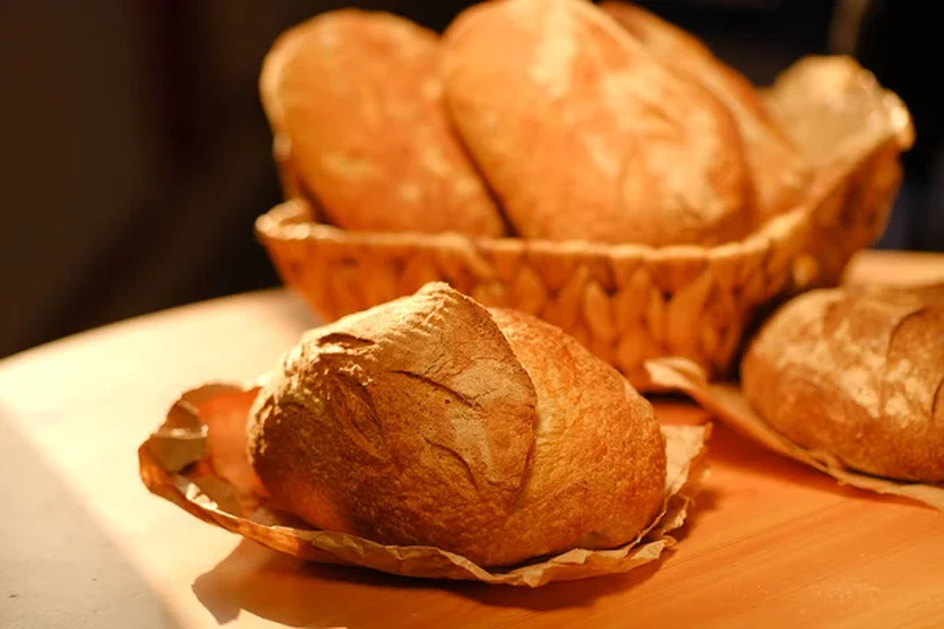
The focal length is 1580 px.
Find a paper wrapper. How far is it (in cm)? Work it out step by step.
Location: (238, 497)
Edges: (143, 469), (672, 540)
Apparent size = √((672 − 143)² + (540 − 469)²) = 534 px
True size ≈ 22.2 cm
Distance from the camera = focal length × true size ÷ apparent size = 1580 × 22.2 ÷ 534 = 65.7 cm
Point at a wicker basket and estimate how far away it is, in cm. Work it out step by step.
Location: (601, 274)
Edges: (280, 274), (880, 231)
Apparent size = √((880 − 280)² + (274 − 231)²) = 602 px
True size ≈ 29.4 cm
Distance from the camera = focal length × true size ÷ apparent size = 1580 × 29.4 ÷ 602 = 77.2 cm
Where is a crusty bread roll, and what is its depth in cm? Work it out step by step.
Location: (457, 434)
Edges: (255, 403), (664, 463)
Apparent size = √((664 − 255)² + (463 − 403)²) = 413 px
True size ≈ 16.0 cm
Distance from the camera = focal length × true size ÷ apparent size = 1580 × 16.0 ÷ 413 = 61.2 cm
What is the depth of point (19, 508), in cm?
68.4
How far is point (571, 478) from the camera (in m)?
0.61
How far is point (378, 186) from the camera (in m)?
0.81
